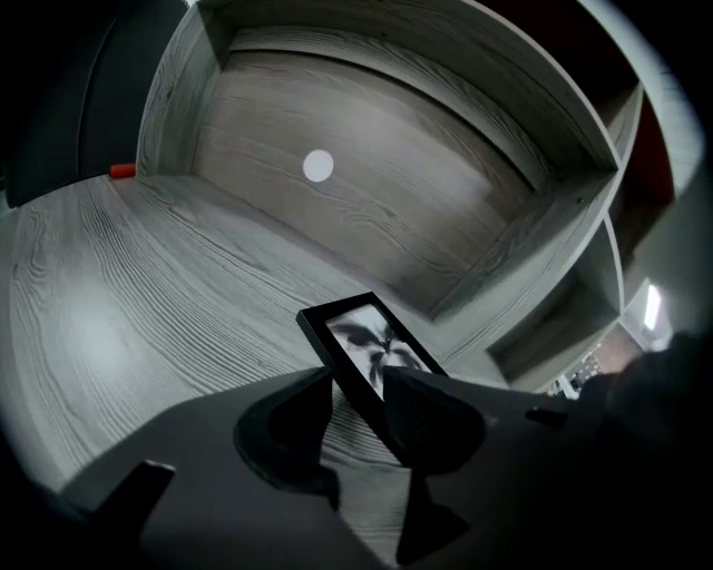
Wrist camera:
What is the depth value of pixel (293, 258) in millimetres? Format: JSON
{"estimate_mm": 215}
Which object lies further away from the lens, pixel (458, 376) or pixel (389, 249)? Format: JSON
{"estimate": "pixel (389, 249)"}
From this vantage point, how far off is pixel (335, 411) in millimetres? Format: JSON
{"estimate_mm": 103}
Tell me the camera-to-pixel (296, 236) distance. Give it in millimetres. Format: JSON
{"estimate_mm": 264}
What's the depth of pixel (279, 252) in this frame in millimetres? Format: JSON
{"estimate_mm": 209}
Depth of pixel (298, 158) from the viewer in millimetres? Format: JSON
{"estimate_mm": 220}
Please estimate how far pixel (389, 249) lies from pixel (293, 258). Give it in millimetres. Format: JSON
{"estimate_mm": 149}
